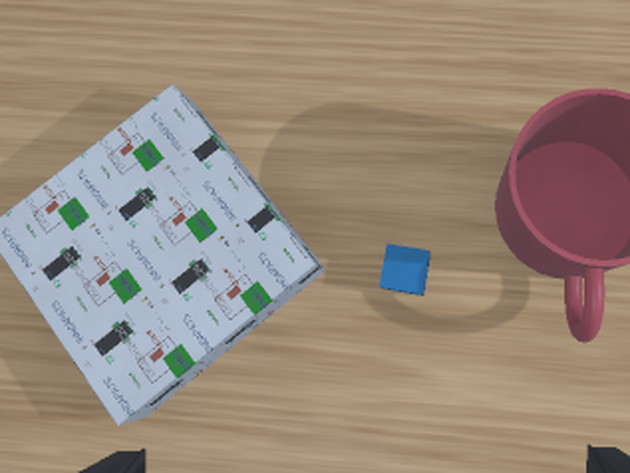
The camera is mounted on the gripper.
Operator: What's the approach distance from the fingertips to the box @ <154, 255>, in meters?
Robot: About 0.306 m, forward only.
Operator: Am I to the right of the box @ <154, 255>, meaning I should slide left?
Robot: Yep.
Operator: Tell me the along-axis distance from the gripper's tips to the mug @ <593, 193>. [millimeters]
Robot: Estimated 336 mm.
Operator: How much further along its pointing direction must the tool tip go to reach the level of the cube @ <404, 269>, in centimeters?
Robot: Approximately 30.9 cm.
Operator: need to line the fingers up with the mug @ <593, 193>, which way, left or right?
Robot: Easy: right.
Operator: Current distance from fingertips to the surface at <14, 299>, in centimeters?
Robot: About 42.5 cm straight-line.
